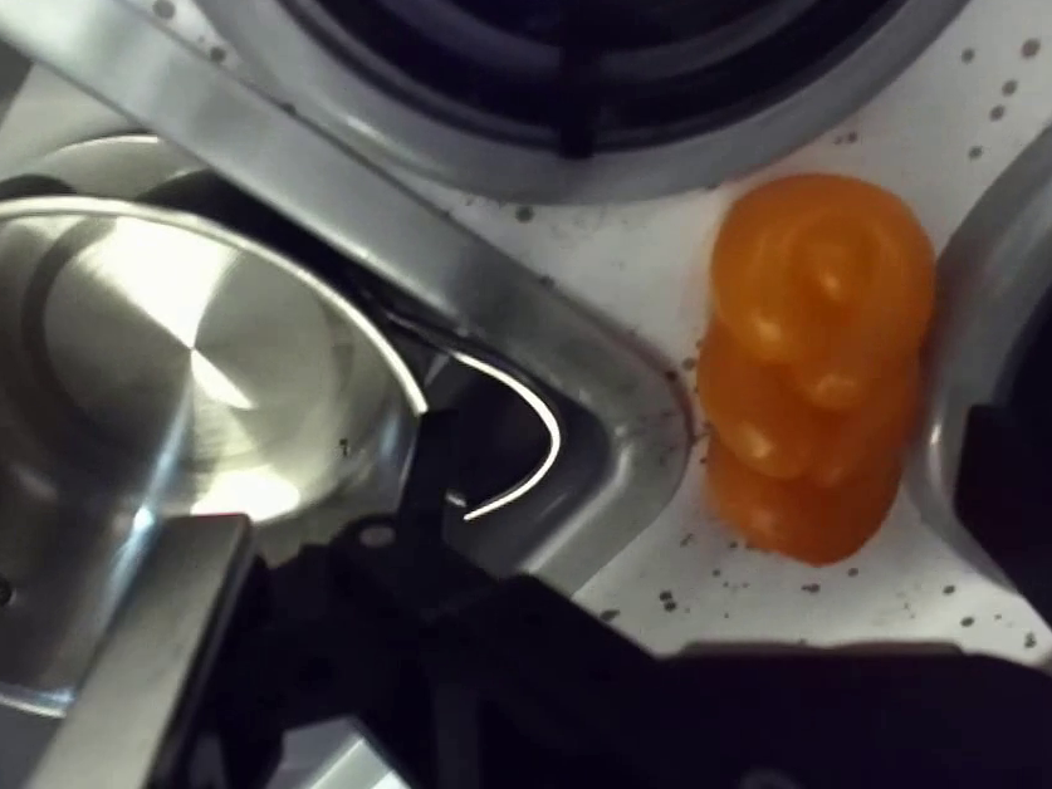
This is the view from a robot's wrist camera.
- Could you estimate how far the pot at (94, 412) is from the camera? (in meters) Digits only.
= 0.238
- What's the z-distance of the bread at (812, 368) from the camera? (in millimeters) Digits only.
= 147
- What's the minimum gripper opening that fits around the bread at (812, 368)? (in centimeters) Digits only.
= 3.7
